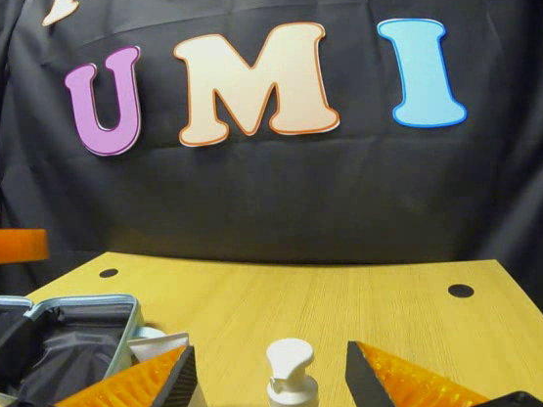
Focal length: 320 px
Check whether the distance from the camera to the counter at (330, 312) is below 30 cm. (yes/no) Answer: no
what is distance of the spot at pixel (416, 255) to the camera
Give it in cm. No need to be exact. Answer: around 70 cm
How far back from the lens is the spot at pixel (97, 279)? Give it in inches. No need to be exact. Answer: around 29 in
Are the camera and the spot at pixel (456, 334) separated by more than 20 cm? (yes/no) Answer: yes
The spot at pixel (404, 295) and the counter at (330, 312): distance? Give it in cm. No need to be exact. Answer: around 16 cm
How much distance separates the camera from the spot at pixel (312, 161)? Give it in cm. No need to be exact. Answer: around 70 cm
